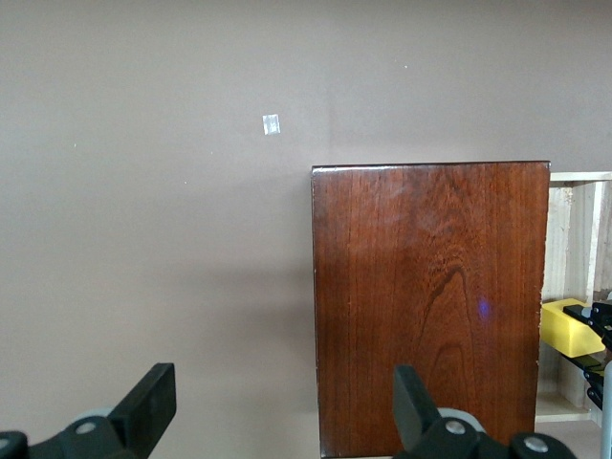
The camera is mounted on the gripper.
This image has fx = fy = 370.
Do I correct left or right to get aligned with the yellow block located at (568,335)?
Options: left | right
right
Tell me how much farther the gripper must advance to line up with the yellow block located at (568,335).
Options: 0.182 metres | 0.279 metres
0.279 metres
